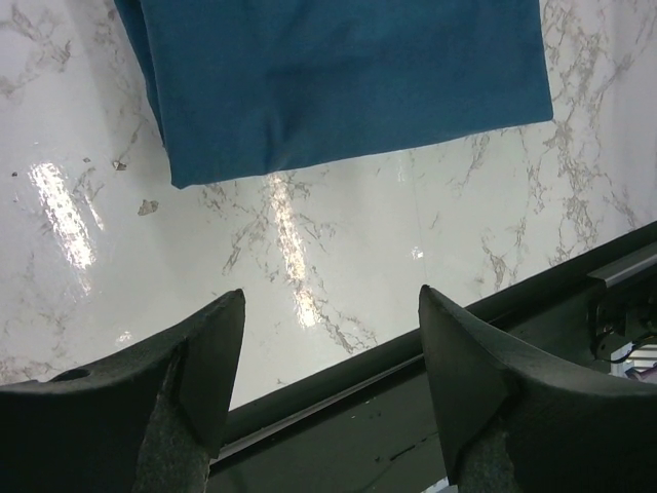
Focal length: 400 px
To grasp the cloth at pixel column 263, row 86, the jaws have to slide left.
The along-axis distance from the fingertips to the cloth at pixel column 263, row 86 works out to 10.8 cm.
